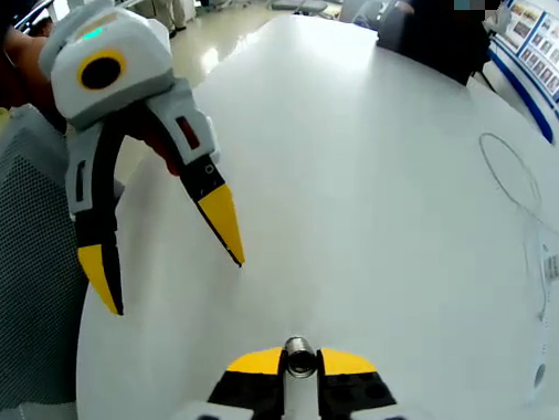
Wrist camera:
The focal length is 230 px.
> What's the spatial distance between point (213, 235) and point (270, 232) in metres?
0.048
> How far is point (213, 235) from me, looking through this camera in metres?
0.189
> Of the two, point (289, 127) and point (270, 232), which one is farther back?
point (289, 127)
> What is the direct line distance between point (289, 127) and point (456, 327) in metres?
0.267
> distance point (249, 181) and point (344, 363)
In metres, please.
0.170
> Which has the larger depth value, point (456, 327) or point (344, 363)?
point (456, 327)
> How much distance separates the camera from point (141, 92) in metres?
0.108
